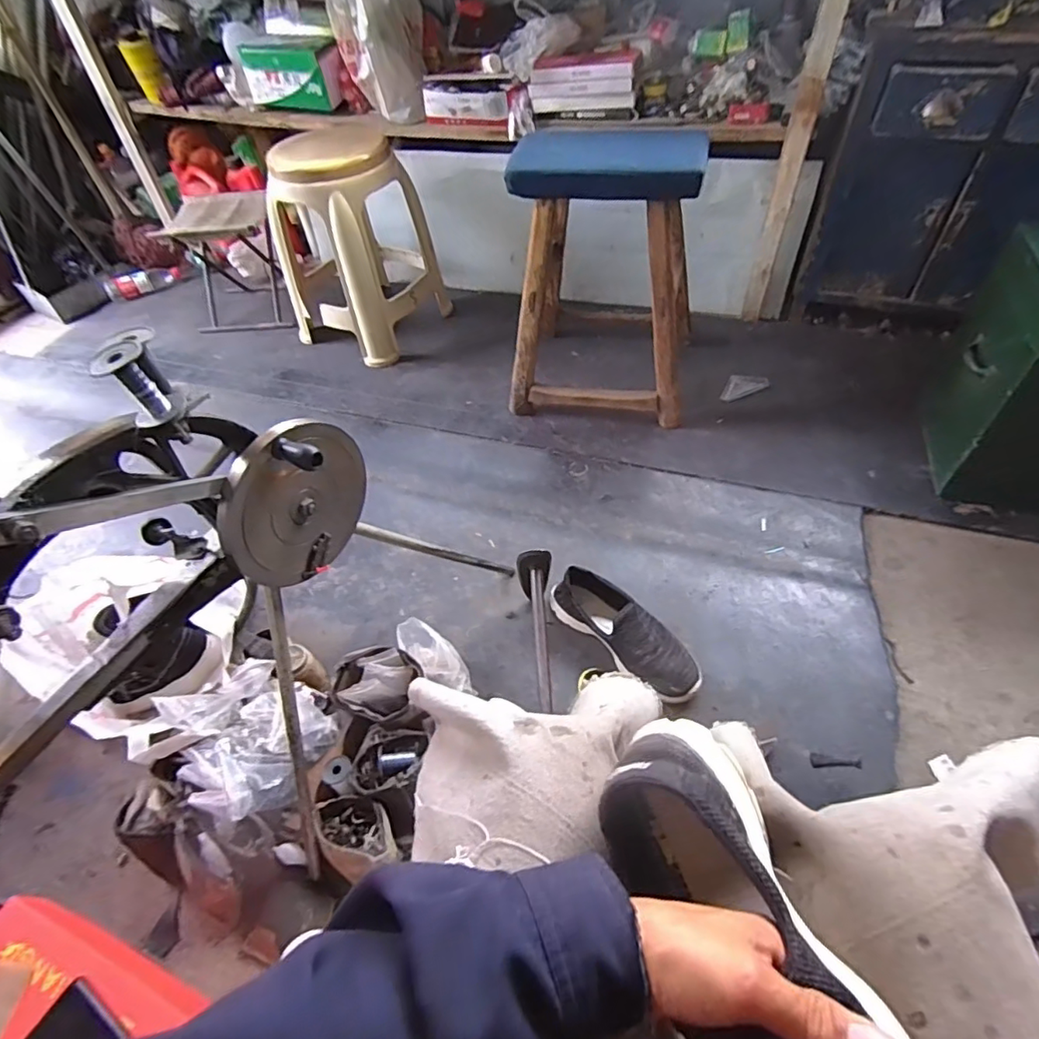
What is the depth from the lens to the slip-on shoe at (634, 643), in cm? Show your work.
Edges: (560, 580), (697, 692)
Real span across the line of sight ~ 28.0 cm
Apparent span = sqrt((697 - 560)**2 + (692 - 580)**2) = 177 px
Focal length ~ 560 px
Distance from the camera = focal length * real span / apparent span = 560 * 28.0 / 177 = 88.6 cm
